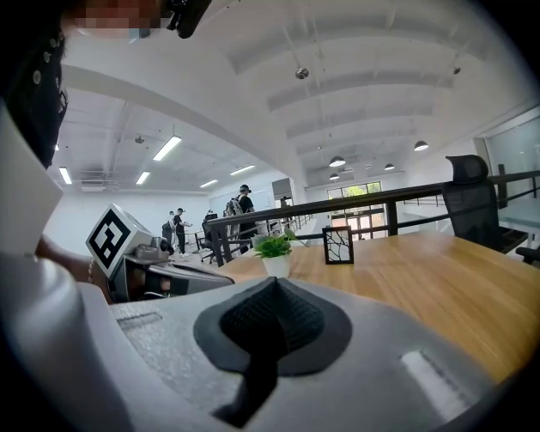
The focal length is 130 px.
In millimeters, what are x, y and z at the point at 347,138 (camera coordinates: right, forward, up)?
(2806, 3881, 2823)

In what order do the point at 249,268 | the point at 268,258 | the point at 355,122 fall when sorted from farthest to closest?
the point at 355,122 > the point at 249,268 > the point at 268,258

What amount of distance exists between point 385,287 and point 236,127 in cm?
228.8

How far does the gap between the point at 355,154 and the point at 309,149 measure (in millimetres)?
2216

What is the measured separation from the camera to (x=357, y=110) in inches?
104.40

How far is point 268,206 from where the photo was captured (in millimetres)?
5695

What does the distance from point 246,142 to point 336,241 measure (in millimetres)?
2140

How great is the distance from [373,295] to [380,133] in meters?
5.853

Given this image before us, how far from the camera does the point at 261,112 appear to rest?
96.25 inches

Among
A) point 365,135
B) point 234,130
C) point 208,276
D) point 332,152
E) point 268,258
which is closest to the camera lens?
point 208,276

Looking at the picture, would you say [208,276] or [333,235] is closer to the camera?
[208,276]

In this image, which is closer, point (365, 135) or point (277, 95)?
point (277, 95)

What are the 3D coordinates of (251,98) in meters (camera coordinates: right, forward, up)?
(-0.400, 2.081, 2.382)

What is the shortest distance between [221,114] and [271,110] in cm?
208.7

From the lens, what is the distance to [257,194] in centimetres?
576.5

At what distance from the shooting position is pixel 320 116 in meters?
3.046

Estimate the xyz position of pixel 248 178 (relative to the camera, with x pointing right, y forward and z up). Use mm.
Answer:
(-993, 5809, 1739)

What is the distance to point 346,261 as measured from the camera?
44.6 centimetres

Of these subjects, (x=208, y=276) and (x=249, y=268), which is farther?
(x=249, y=268)

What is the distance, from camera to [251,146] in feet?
7.073

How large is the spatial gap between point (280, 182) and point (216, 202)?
3131 mm

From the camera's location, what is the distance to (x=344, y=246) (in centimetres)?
45.0

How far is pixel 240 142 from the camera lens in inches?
76.21
